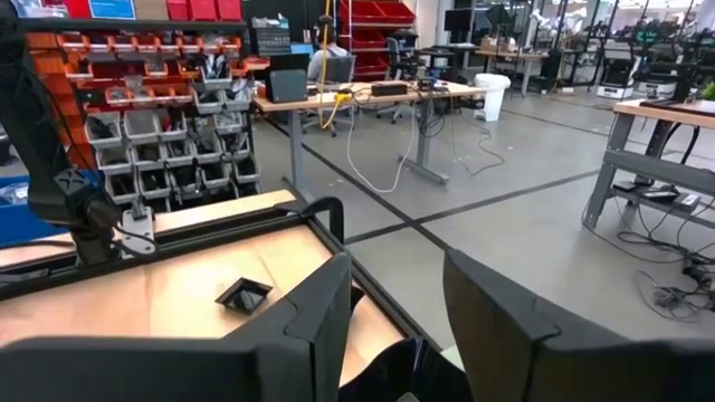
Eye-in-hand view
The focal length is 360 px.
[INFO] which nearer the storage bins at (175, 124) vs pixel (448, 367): Pixel (448, 367).
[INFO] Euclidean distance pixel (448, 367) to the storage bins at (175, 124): 2.2 meters.
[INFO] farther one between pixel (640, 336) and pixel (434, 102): Pixel (434, 102).
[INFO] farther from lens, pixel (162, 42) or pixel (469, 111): Pixel (469, 111).
